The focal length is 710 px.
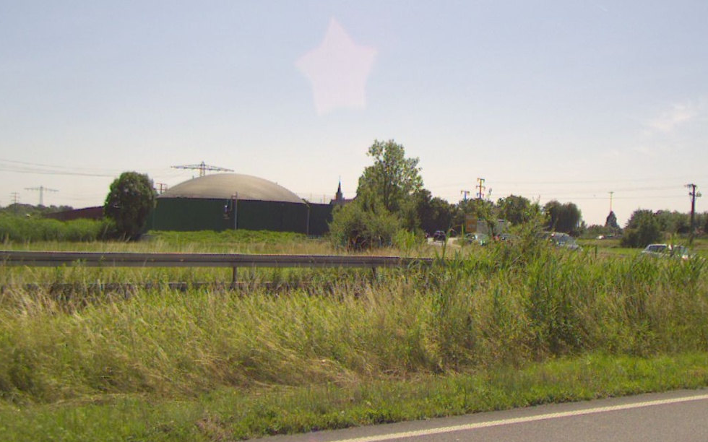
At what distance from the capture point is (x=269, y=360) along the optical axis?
8411mm

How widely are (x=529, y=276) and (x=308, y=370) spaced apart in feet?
16.0

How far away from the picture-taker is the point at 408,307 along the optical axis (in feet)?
33.0

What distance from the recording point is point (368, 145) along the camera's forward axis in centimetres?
7581

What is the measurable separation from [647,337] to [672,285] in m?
2.53

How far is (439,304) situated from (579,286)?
9.98 ft

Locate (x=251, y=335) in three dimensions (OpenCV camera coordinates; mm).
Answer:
(-1230, 1309, 8419)

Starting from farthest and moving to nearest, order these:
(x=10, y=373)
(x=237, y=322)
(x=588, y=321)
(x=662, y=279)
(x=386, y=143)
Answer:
(x=386, y=143)
(x=662, y=279)
(x=588, y=321)
(x=237, y=322)
(x=10, y=373)

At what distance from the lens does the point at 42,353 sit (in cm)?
731

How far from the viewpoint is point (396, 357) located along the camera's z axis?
9.21 m

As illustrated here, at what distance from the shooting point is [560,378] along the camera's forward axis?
813 cm

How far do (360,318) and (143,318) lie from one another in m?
2.97

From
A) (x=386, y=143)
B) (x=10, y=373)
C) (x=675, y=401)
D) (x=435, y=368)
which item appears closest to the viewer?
(x=10, y=373)

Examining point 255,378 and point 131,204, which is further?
point 131,204

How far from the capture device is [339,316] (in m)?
9.27

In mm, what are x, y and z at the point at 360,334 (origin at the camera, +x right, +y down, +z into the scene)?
(83, 1480, 9638)

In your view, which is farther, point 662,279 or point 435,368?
point 662,279

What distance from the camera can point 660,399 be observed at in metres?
7.39

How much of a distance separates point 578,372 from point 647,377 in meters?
0.80

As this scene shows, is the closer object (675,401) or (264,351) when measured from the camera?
(675,401)

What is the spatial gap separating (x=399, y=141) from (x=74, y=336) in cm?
7102

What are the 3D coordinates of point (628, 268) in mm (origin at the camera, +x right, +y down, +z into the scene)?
(5092, 843, 13190)

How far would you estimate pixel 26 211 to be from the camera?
74412mm
